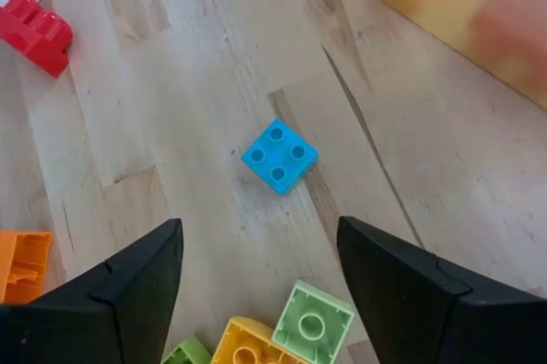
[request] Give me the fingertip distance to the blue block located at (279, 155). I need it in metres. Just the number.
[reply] 0.083
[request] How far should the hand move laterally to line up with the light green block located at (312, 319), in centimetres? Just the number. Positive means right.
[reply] +2.9
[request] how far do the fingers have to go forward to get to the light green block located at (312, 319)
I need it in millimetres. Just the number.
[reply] 38
